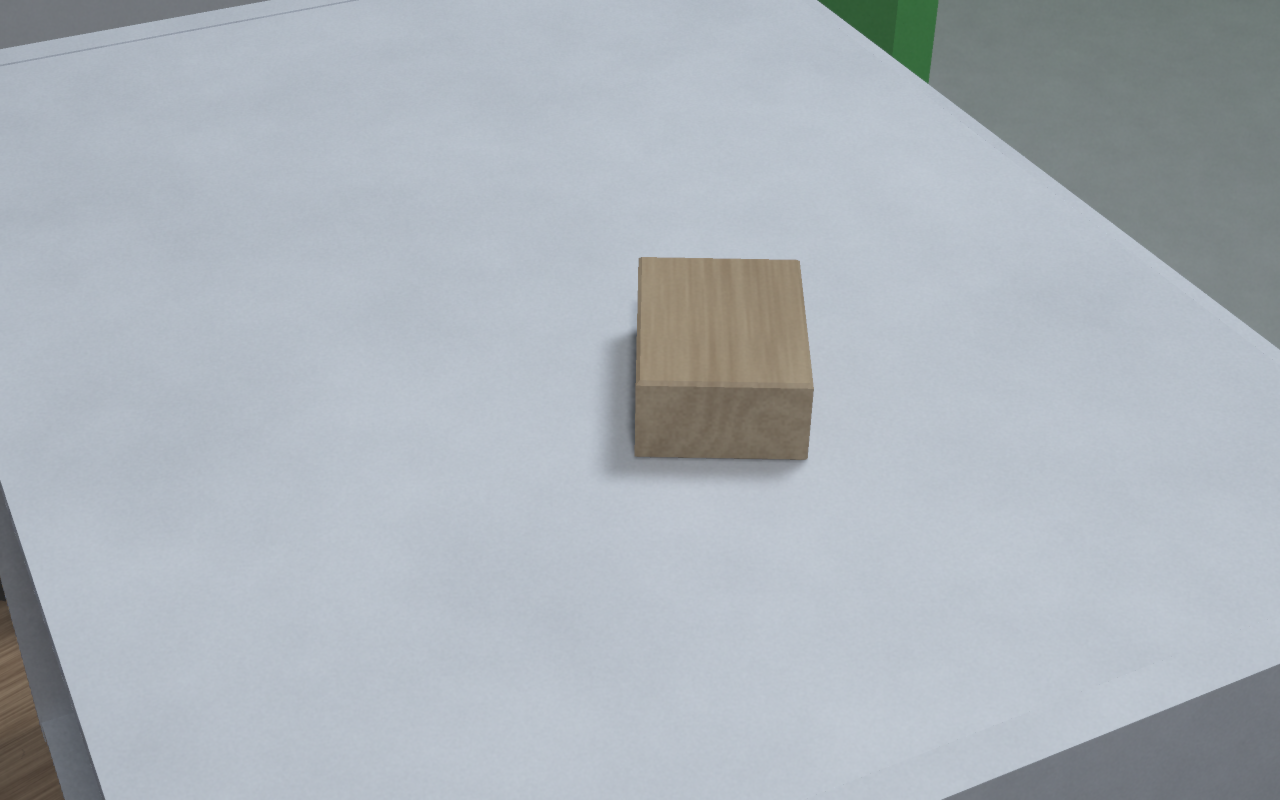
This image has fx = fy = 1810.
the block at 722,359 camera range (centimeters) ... 34.7
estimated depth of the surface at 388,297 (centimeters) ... 39.6
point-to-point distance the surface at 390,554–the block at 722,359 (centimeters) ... 7.3
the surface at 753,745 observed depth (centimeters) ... 29.4
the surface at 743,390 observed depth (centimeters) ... 34.2
